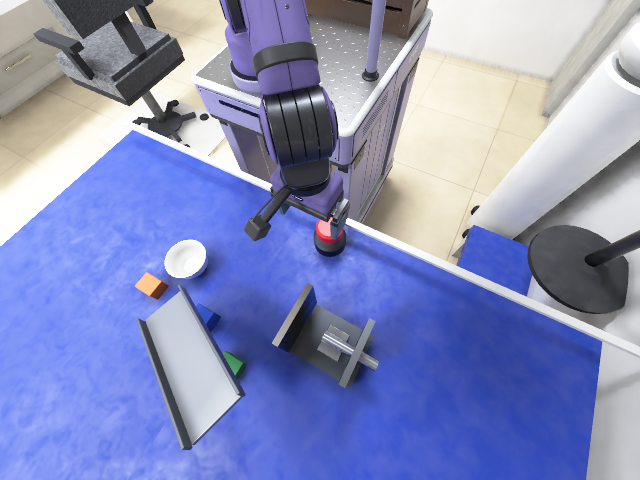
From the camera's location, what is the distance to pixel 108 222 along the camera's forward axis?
0.855 m

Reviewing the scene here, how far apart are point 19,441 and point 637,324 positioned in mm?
1438

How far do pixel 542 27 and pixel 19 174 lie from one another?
388.6 centimetres

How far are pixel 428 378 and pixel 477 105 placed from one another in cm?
221.1

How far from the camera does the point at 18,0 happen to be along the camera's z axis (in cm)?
162.6

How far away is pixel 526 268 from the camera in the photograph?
1.254 m

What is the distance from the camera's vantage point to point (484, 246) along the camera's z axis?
131.1 centimetres

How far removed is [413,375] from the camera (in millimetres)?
632

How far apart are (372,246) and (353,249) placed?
0.177ft

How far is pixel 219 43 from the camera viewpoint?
2641 millimetres

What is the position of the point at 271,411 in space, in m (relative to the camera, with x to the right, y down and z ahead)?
(-0.107, 0.378, 0.613)

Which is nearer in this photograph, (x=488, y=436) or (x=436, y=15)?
(x=488, y=436)

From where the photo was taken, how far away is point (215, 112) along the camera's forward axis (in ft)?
3.160

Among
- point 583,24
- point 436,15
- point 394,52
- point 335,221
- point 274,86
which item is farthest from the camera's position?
point 436,15

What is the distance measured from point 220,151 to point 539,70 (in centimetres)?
253.4

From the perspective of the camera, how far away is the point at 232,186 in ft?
2.936

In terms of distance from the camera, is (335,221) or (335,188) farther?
(335,221)

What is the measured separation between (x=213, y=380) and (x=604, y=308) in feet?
3.124

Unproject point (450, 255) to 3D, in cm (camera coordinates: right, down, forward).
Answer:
(74.4, 8.8, 158.5)

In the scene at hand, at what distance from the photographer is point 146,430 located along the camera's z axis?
1.995 feet

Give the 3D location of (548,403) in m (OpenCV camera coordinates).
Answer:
(0.490, 0.351, 0.596)

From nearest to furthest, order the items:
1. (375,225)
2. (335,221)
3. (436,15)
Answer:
(335,221) < (375,225) < (436,15)
